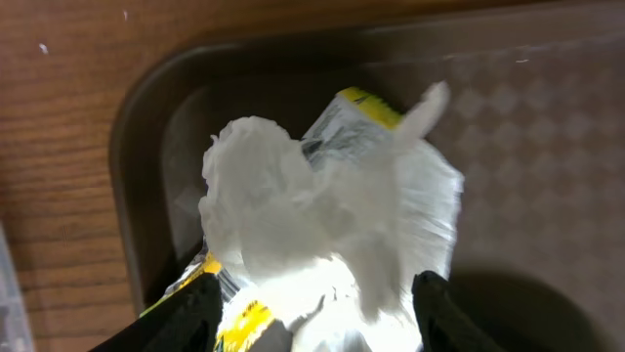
[request] If the camera panned left, would the brown serving tray at x=547, y=147's distance from the centre of the view grow?
[reply] yes
[request] If the picture were mirrored top-to-bottom, would the yellow-green wrapper at x=360, y=103 then sit nearer the bottom edge than the crumpled tissue at x=312, y=225?
[reply] yes
[request] In photo terms, if a rope tied to the brown serving tray at x=547, y=147 is pulled leftwards, does the brown serving tray at x=547, y=147 move away from the centre or toward the centre?
[reply] toward the centre
